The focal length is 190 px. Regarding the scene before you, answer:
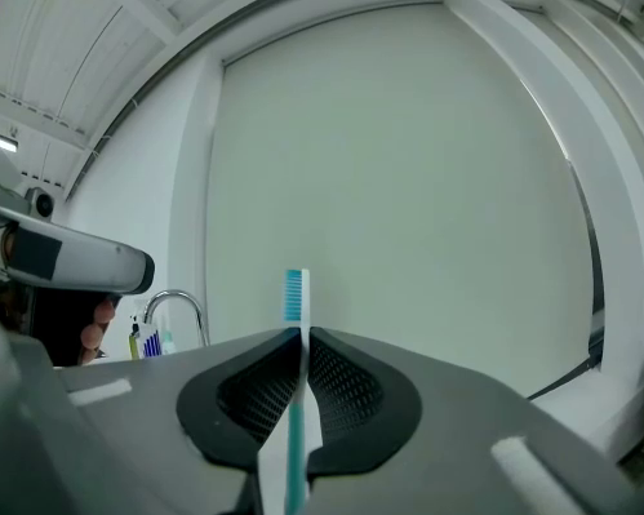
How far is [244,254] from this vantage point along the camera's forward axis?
2.276 feet

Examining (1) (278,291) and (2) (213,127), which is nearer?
(1) (278,291)

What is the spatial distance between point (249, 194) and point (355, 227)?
0.435m

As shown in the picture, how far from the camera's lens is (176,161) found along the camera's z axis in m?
0.638

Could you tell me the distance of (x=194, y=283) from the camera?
69.0 centimetres

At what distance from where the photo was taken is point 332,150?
2.139 feet

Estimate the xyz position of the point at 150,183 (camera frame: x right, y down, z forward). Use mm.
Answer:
(-815, -336, 691)

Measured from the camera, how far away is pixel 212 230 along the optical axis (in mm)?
744

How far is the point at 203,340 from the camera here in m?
0.418

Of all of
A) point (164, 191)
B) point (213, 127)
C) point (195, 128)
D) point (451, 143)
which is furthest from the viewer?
point (213, 127)

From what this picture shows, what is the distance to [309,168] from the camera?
0.667 meters

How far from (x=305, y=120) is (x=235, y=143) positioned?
349 millimetres

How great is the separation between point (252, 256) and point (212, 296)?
247 millimetres

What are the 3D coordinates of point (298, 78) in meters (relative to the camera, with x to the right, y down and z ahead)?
(-0.102, -0.873, 0.724)

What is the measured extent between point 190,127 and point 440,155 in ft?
3.555

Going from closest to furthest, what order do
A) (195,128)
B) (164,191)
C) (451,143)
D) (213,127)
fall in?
(451,143) < (164,191) < (195,128) < (213,127)

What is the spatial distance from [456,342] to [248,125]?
119.2 cm

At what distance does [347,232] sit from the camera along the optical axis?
2.031 feet

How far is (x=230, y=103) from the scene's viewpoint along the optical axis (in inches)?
32.39

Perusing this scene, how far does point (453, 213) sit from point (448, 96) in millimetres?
500

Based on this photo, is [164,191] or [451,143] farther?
[164,191]

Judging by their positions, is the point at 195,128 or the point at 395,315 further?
the point at 195,128

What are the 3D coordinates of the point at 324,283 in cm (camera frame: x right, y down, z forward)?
(0.8, 8.3, 62.3)
